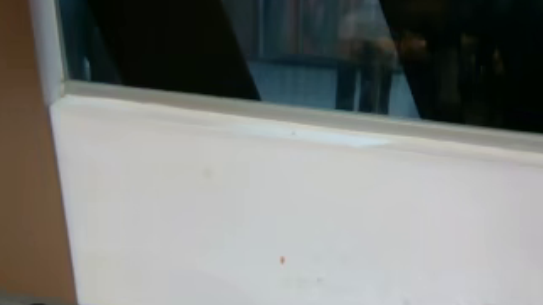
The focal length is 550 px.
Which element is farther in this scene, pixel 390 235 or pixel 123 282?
pixel 123 282

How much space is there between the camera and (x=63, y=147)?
32.32 inches

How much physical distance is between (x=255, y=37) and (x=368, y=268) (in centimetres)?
33.9

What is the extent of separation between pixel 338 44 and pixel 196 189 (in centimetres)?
28.1

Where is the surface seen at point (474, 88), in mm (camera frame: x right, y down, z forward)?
(243, -76, 637)

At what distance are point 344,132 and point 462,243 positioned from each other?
0.203 metres

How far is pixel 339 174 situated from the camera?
0.696 metres

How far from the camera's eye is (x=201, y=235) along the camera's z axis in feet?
2.614

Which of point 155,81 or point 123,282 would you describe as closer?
point 155,81

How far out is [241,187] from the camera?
0.749 metres

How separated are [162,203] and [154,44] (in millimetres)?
224

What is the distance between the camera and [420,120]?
2.203 feet

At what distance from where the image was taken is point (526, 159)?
615 mm

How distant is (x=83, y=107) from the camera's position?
30.90 inches

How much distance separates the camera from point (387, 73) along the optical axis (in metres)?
0.666

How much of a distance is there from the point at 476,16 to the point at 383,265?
1.103 ft

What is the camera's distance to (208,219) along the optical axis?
78.4 centimetres

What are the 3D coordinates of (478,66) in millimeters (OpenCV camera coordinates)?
(243, -101, 627)

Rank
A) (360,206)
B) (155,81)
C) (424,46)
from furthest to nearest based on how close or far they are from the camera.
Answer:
(155,81)
(360,206)
(424,46)

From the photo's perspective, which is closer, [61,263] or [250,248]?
[250,248]

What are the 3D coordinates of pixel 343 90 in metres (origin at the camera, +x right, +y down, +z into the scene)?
(0.092, -0.079, 0.692)

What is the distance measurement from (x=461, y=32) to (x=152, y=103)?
0.417 m

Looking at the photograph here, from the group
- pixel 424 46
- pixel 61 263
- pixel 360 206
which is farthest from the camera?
pixel 61 263
